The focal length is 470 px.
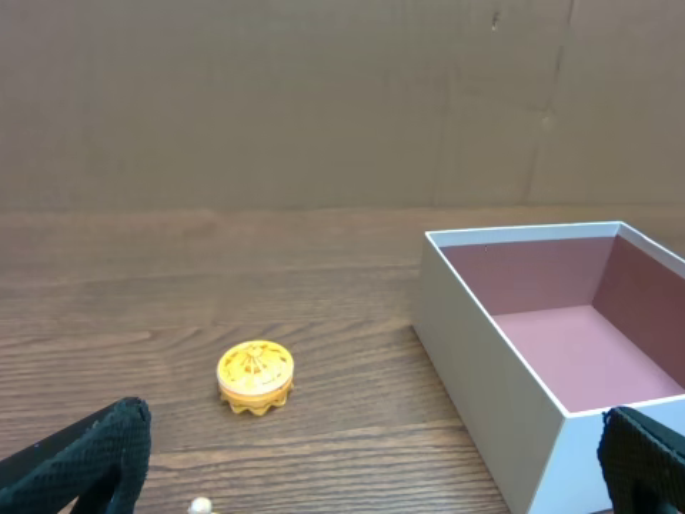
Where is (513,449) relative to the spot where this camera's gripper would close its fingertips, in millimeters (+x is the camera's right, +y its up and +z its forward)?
(88, -72, 154)

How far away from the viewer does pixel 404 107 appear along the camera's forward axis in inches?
22.52

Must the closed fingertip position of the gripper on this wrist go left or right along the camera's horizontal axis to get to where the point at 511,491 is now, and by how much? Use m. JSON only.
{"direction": "right", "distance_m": 0.089}

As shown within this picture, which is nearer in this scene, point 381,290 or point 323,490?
point 323,490

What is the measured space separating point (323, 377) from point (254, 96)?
1.148 feet

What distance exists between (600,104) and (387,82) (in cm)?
29.8

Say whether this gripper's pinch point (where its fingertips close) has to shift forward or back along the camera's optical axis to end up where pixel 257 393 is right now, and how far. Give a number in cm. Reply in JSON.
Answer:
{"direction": "forward", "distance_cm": 21.1}

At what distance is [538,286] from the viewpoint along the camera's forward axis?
0.41 metres

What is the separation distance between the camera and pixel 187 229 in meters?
0.56

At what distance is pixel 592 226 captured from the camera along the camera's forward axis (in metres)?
0.39

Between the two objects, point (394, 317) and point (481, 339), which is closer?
point (481, 339)

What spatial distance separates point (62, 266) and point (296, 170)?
0.901ft

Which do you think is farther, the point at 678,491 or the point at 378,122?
the point at 378,122

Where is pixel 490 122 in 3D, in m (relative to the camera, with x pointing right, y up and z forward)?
(0.193, 0.176, 0.593)

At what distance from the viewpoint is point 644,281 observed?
371 millimetres

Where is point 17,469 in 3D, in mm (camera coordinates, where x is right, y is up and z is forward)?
(-45, -29, 67)

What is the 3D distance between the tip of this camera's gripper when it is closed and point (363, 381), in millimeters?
257

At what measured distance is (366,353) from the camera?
374 mm

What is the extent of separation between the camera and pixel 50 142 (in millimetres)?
544

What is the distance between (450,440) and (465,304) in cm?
9.1

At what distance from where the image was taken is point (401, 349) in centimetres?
37.8

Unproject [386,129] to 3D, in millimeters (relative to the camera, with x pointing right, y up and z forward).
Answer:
(55, 161, 582)

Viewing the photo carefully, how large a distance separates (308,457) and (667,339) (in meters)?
0.30

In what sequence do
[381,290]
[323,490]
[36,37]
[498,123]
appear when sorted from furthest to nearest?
[498,123] → [36,37] → [381,290] → [323,490]

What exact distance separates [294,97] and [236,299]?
258 millimetres

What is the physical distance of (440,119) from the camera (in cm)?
58.4

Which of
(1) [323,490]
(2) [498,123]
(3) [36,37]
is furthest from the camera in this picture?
(2) [498,123]
